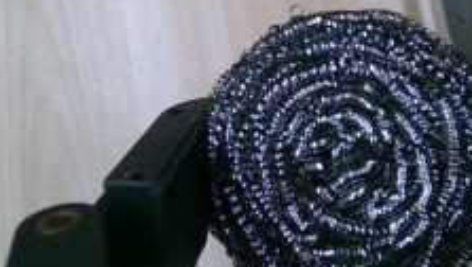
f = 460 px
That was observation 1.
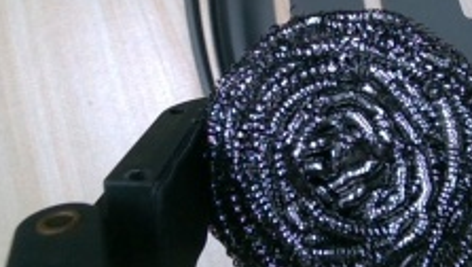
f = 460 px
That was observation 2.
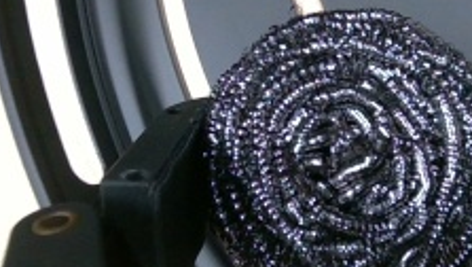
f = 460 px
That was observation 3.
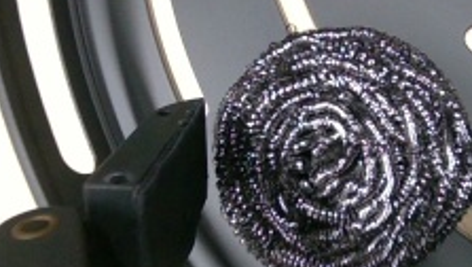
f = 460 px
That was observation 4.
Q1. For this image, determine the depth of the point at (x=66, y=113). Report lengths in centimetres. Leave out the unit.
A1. 16.1

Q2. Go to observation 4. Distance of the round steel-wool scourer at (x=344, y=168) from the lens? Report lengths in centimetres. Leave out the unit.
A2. 7.6

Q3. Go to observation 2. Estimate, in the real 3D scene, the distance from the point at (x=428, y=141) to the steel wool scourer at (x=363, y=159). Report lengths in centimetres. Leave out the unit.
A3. 1.1

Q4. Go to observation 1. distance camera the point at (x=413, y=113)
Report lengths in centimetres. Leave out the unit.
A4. 7.3

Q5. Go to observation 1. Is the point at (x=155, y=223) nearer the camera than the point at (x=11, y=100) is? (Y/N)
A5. Y

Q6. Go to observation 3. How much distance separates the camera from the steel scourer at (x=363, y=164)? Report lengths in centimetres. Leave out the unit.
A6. 7.4

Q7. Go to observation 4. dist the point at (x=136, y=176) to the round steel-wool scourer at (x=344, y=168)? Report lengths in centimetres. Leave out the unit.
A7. 3.3

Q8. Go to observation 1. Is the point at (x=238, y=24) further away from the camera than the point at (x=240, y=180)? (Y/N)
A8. Y

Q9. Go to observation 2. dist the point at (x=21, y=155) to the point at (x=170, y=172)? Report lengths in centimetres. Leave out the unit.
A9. 18.2

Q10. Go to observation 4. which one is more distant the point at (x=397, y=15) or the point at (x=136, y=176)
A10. point at (x=397, y=15)

